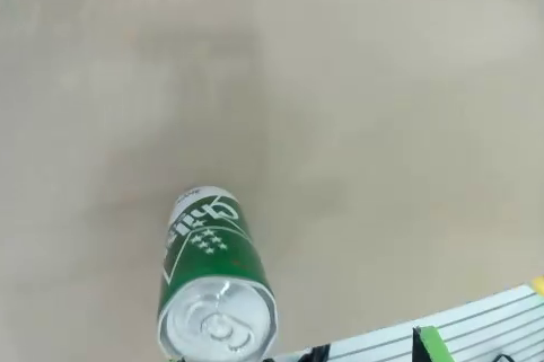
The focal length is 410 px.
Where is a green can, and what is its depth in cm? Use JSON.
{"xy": [216, 315], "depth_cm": 16.1}
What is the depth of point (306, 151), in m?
0.28
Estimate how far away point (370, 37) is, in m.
0.26
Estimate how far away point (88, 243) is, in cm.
25.5
